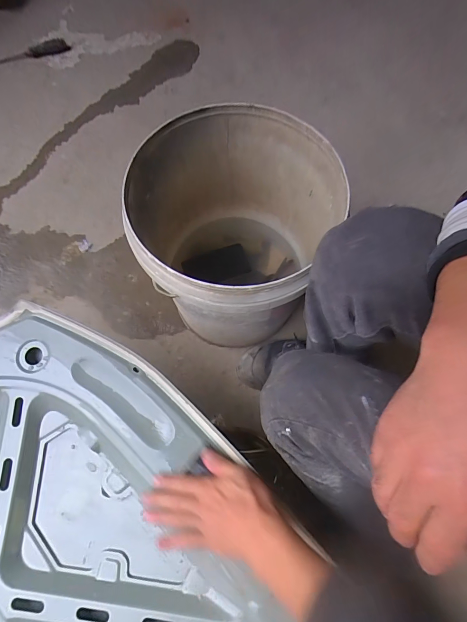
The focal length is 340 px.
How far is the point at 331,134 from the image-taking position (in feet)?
3.828

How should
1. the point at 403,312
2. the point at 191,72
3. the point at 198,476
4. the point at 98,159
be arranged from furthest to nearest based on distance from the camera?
1. the point at 191,72
2. the point at 98,159
3. the point at 198,476
4. the point at 403,312

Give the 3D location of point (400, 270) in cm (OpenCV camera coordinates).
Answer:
(14.8, -3.6, 30.2)

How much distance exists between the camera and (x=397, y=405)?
0.229 m

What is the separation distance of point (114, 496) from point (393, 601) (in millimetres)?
343

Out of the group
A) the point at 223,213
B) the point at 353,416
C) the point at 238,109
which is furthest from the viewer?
the point at 223,213

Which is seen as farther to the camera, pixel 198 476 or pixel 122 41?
pixel 122 41

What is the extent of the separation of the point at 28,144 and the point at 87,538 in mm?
985

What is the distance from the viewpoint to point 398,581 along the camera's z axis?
29.4 cm

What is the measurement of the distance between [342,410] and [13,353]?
458mm

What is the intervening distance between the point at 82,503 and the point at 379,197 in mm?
979

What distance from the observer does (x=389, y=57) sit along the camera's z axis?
1103mm

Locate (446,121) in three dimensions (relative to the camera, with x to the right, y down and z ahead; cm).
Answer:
(60.1, -53.6, 95.8)

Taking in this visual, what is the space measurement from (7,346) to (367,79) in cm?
127.2

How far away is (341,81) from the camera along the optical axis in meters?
1.128

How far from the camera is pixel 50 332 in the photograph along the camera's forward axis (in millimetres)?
497

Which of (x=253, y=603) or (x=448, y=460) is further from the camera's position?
(x=253, y=603)

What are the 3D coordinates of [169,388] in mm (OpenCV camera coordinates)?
(-88, 106, 468)

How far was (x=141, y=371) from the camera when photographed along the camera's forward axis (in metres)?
0.475

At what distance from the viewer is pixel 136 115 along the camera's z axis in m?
1.020

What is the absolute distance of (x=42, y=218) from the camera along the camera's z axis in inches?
34.31

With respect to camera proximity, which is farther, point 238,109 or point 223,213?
point 223,213

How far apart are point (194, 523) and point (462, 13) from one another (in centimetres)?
153.3
